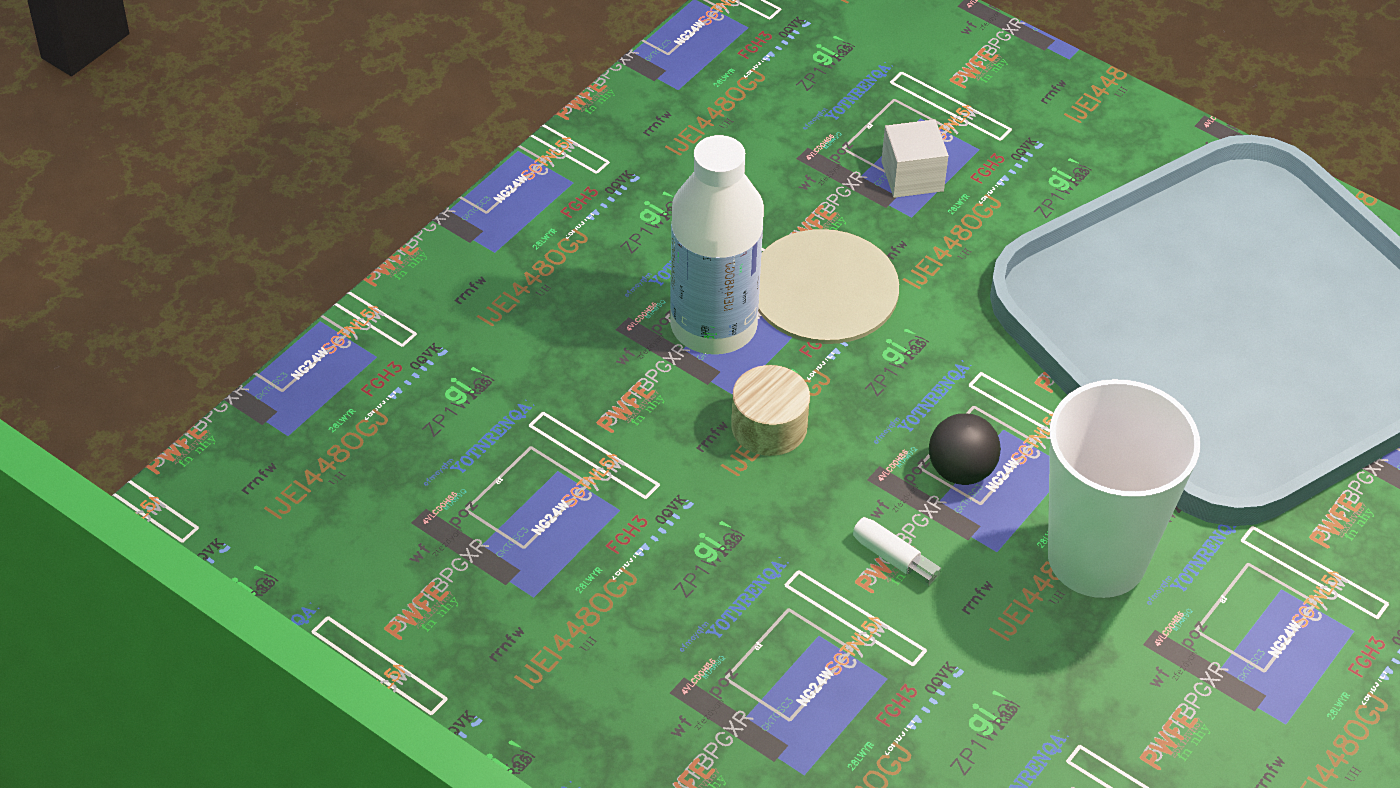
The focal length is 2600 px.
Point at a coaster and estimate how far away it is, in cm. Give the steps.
Location: (826, 286)
Endpoints: (760, 283), (898, 290)
Span in the image = sqrt((898 - 760)^2 + (290 - 283)^2) = 138 px
Actual span: about 8.8 cm
Distance from the camera = focal length * actual span / span in the image = 2600 * 8.8 / 138 = 165.8 cm
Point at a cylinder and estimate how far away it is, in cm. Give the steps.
Location: (770, 410)
Endpoints: (766, 455), (773, 365)
Span in the image = sqrt((773 - 766)^2 + (455 - 365)^2) = 90 px
Actual span: about 5.5 cm
Distance from the camera = focal length * actual span / span in the image = 2600 * 5.5 / 90 = 158.9 cm
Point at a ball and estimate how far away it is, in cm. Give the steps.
Location: (964, 448)
Endpoints: (929, 449), (1000, 449)
Span in the image = 1000 - 929 = 71 px
Actual span: about 4.2 cm
Distance from the camera = focal length * actual span / span in the image = 2600 * 4.2 / 71 = 153.8 cm
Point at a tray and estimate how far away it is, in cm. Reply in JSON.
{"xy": [1226, 317], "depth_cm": 164.5}
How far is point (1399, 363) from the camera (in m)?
1.623
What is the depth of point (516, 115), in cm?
296.3
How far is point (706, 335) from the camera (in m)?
1.608
